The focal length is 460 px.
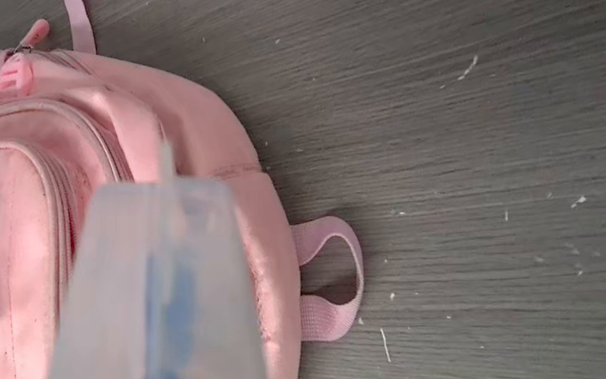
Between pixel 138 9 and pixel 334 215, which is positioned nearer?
pixel 334 215

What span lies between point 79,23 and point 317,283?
271mm

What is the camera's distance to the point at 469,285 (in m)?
0.257

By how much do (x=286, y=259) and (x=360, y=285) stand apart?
0.047 meters

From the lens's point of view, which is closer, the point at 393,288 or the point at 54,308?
the point at 54,308

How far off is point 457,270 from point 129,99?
188mm

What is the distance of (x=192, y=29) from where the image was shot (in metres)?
0.316

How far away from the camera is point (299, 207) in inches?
11.28

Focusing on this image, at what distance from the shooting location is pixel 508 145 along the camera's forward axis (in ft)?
0.831

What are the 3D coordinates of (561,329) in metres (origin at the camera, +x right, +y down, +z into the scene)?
(0.106, 0.059, 0.245)

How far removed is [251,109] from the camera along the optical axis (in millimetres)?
299

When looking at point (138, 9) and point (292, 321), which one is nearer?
point (292, 321)

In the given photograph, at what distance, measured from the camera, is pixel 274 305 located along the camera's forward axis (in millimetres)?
234

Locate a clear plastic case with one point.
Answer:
(151, 367)

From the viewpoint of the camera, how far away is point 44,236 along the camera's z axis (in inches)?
8.48

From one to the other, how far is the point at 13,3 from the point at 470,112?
393mm

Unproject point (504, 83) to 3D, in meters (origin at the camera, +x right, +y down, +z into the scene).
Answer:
(0.086, -0.045, 0.255)

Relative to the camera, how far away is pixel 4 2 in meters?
0.392
